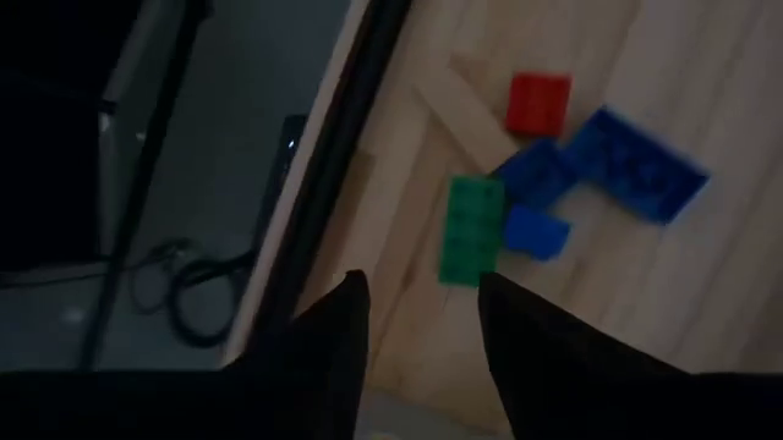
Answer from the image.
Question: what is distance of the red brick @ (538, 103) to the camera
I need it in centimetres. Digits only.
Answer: 22

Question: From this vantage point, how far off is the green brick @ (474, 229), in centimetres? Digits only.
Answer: 23

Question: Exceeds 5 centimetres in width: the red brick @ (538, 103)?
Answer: nope

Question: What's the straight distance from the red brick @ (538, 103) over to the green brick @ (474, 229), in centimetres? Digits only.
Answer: 8

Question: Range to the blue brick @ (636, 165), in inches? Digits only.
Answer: 8

